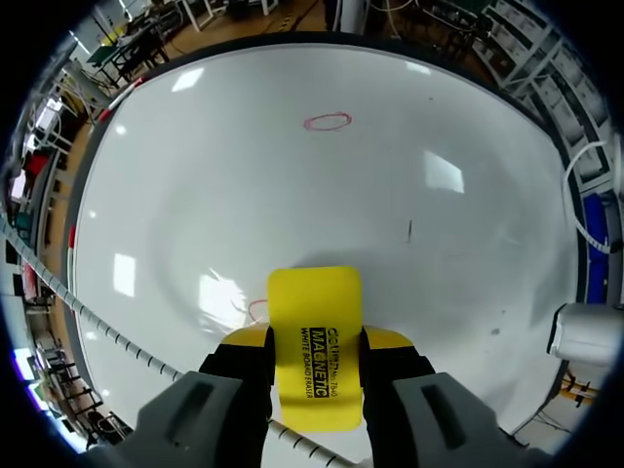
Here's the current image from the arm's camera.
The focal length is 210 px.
Input: Which is closer: pixel (245, 230), the yellow eraser at (314, 342)?
Output: the yellow eraser at (314, 342)
Input: For the log: distance between the yellow eraser at (314, 342) and the fainter red trace at (255, 309)?
Output: 61mm
Input: The fainter red trace at (255, 309) or pixel (315, 93): which one is nearer the camera?
Output: the fainter red trace at (255, 309)
Input: How far is it from pixel (425, 243) over to pixel (315, 93)?
Output: 167mm
Input: Quick check: how far is pixel (385, 225) from pixel (373, 103)?
Output: 120mm
Input: Tell me how far into the scene pixel (425, 243) sits, measured from the camera.
Output: 141mm
Input: What's the 3D distance pixel (259, 124) to pixel (245, 230)?
Output: 96mm
Input: the depth at pixel (385, 225)?
Output: 143mm
